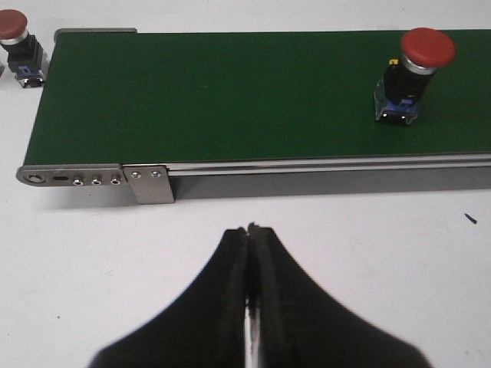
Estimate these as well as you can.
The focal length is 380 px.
I'm curious how wide the red-capped button @ column 428, row 47 is. I need it in centimetres. No need to be exact. Digits only. -> 4
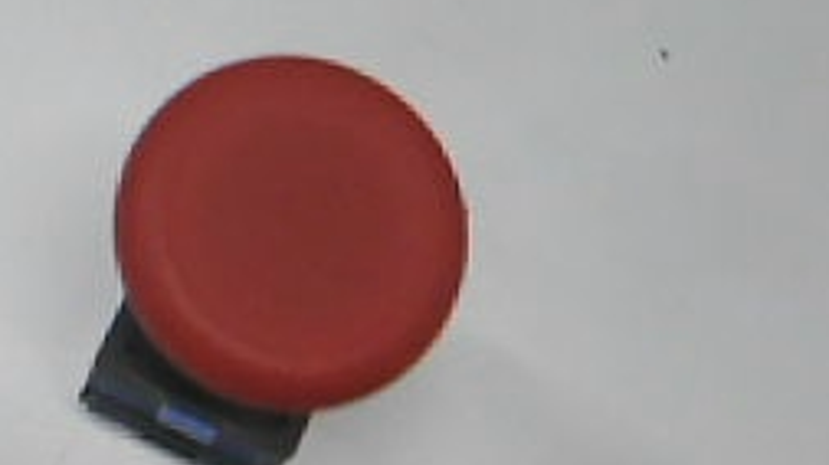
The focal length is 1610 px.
I'm curious how wide the red button @ column 286, row 198 is. I need it in centimetres. No need to be exact. Digits only. -> 4
